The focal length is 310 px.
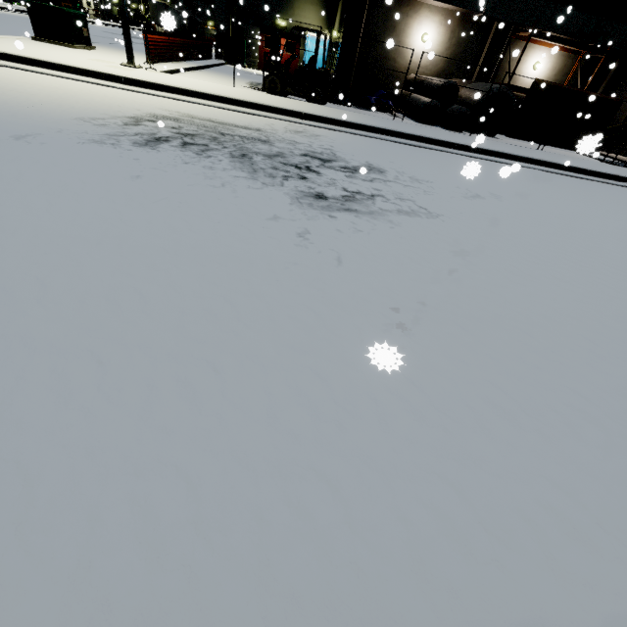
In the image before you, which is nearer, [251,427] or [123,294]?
[251,427]

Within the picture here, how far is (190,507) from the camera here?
132 centimetres

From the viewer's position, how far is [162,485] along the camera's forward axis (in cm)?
136

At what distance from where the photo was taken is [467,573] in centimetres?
131

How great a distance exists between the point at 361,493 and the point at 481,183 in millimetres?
7860

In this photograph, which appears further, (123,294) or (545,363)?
(545,363)

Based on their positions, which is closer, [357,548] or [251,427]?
[357,548]

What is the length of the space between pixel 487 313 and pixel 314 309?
1.66 m

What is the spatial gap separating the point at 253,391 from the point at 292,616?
973 millimetres

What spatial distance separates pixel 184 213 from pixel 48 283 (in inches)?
62.4

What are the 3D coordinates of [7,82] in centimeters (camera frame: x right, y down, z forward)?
(-655, -494, 671)

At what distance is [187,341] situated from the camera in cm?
202

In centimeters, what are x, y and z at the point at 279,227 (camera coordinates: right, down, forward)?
(-38, -96, 352)

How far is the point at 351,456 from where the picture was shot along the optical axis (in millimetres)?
1610

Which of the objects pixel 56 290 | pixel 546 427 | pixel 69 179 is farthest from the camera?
pixel 69 179

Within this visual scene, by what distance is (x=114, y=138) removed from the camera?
5.01m

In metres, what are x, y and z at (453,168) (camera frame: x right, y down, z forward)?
(3.56, -3.69, 8.00)

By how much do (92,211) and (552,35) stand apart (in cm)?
2313

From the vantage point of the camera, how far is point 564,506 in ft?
5.26

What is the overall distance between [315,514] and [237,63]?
95.5ft

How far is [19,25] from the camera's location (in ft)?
60.0

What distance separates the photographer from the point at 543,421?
2.01 meters

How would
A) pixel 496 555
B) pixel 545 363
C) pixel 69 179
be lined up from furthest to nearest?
pixel 69 179, pixel 545 363, pixel 496 555
